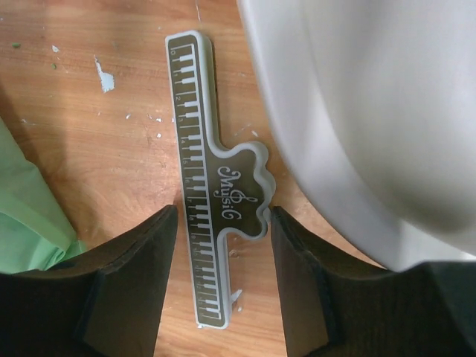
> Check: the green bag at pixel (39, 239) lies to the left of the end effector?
Yes
